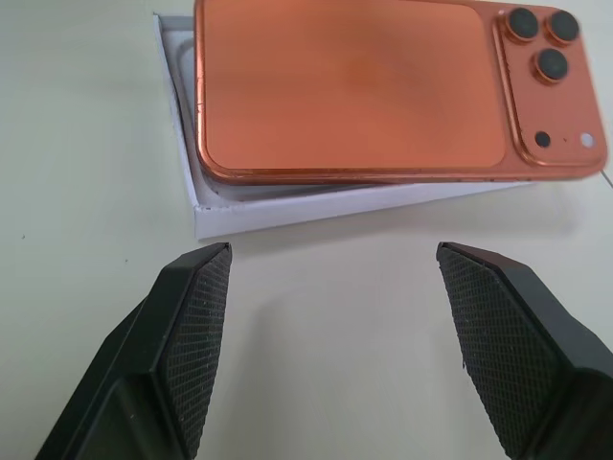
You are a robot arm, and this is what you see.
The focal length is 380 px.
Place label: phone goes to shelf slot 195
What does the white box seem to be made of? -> Thin cardboard
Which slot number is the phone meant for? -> Slot 195
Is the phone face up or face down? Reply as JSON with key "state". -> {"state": "face down"}
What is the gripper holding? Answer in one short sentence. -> The gripper isn't holding anything.
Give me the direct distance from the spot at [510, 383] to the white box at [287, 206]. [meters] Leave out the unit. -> 0.084
